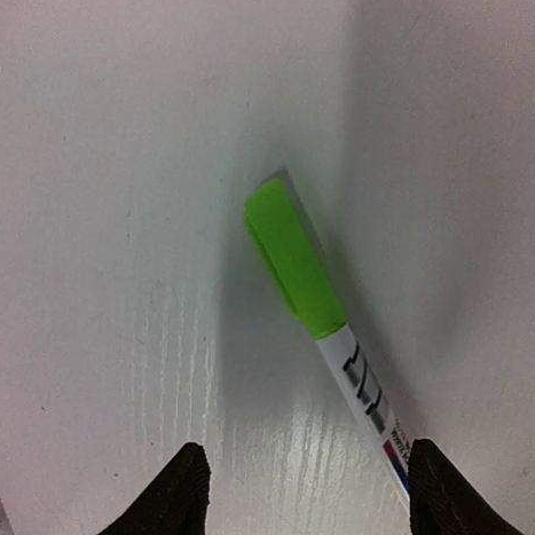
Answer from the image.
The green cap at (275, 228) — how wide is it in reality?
1.3 centimetres

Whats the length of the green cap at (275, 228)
4.3 centimetres

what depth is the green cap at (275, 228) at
10.2 centimetres

